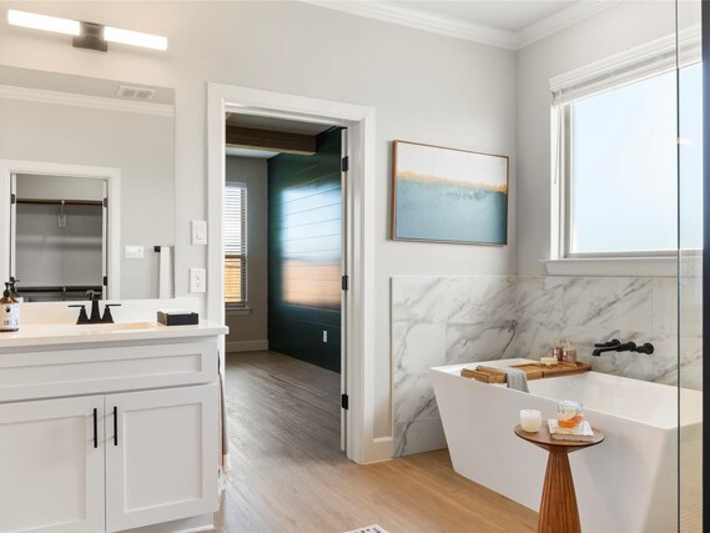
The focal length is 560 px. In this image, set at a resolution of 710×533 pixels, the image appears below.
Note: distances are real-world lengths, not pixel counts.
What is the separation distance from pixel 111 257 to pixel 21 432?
94 centimetres

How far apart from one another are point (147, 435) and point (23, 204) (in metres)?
1.22

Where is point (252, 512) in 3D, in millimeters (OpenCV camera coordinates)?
(-489, 1174, 2671)

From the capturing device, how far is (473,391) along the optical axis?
9.70 ft

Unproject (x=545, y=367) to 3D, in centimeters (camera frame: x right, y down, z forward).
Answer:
(113, 60, 332)

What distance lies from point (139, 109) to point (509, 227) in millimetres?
2549

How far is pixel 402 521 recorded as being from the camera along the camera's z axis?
2594mm

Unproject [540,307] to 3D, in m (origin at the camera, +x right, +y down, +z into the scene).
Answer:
(1.25, 0.28, 3.78)

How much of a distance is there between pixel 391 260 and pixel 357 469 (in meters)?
1.26

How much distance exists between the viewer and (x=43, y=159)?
262 centimetres

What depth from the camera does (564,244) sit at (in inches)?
148

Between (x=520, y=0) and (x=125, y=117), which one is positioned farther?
(x=520, y=0)

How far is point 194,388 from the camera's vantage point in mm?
2401

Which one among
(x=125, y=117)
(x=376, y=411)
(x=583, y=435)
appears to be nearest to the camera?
(x=583, y=435)

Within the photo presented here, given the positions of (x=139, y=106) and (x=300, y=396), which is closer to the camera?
(x=139, y=106)

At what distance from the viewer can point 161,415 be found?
2.34 metres

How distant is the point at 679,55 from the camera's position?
1405 millimetres

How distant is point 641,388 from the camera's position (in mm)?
3008

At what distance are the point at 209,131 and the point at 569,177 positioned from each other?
232cm

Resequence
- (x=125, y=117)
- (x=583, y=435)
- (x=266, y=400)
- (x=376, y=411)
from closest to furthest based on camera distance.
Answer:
(x=583, y=435), (x=125, y=117), (x=376, y=411), (x=266, y=400)

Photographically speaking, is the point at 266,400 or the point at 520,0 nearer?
the point at 520,0

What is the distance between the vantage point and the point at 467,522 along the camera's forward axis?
8.49ft

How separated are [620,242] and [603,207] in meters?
0.26
